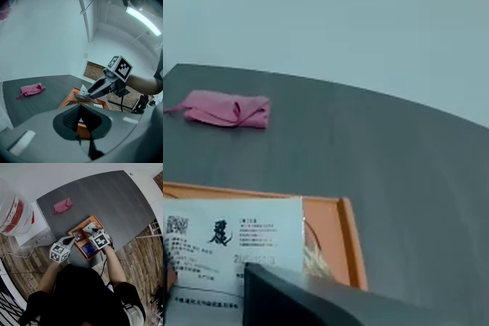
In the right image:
Roughly how far is the spot at pixel (353,63) from the white printed packet at (217,254) in the actual scene in mm?
roughly 563 millimeters
Compute the depth of the orange tray at (344,234) in camera coordinates. Report lengths in mm.
roughly 192 millimeters
What distance separates the orange tray at (344,234) from the spot at pixel (243,157) in mm?
roughly 189 millimeters
Depth estimate for the white printed packet at (217,254), please. Report lengths in mm.
roughly 94 millimeters
Who's farther from the camera here, the spot at pixel (397,176) or the spot at pixel (189,251)?
the spot at pixel (397,176)
How much distance separates the camera from the spot at pixel (353,63) in mm?
roughly 560 millimeters
Let me know the depth of the spot at pixel (166,120). Report lengths in mm.
roughly 302 millimeters
In this picture, how far from the camera is the spot at pixel (243,157) in mm?
roughly 306 millimeters
